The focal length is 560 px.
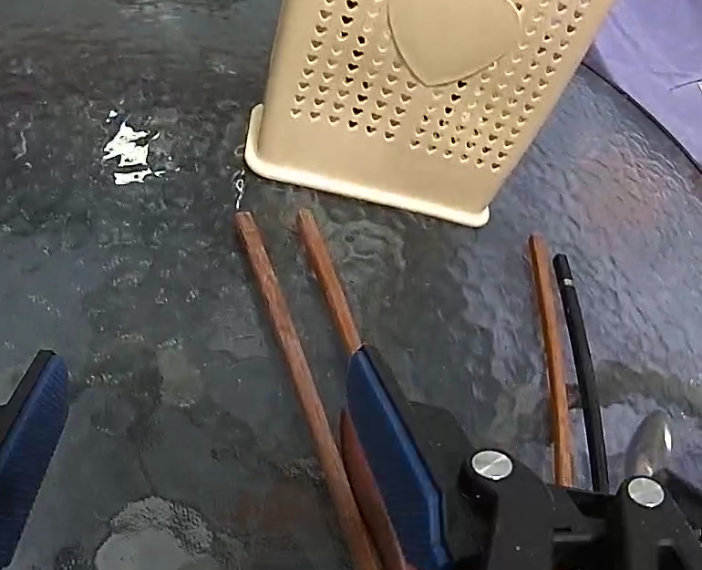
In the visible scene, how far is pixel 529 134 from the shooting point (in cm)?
25.3

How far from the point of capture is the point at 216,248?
0.749 ft

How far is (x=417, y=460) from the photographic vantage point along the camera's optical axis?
0.09m

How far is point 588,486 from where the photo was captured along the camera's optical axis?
0.698ft

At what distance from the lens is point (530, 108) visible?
9.52 inches

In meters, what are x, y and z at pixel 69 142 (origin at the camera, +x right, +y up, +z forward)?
(-0.134, 0.068, 0.238)

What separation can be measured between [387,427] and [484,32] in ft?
0.57

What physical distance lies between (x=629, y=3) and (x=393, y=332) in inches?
32.49

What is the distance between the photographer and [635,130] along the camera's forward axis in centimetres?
49.8

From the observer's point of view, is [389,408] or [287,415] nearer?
[389,408]

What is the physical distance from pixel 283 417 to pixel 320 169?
0.415 feet

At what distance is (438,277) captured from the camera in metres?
0.26

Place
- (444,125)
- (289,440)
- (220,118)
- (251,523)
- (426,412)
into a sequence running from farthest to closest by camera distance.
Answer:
(220,118), (444,125), (289,440), (251,523), (426,412)

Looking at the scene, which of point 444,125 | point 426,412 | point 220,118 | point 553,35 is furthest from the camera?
point 220,118

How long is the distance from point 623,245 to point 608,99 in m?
0.27

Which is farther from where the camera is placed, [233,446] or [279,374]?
[279,374]

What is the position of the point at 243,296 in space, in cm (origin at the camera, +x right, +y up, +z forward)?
(-4.2, -0.5, 21.7)

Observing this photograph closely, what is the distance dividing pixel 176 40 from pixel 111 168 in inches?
5.59

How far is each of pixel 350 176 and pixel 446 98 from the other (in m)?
0.06

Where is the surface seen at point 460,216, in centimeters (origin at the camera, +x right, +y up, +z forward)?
(5.8, 3.4, 28.9)

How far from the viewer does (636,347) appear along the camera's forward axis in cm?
28.2

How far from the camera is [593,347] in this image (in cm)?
27.0

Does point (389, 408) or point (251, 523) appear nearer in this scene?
point (389, 408)
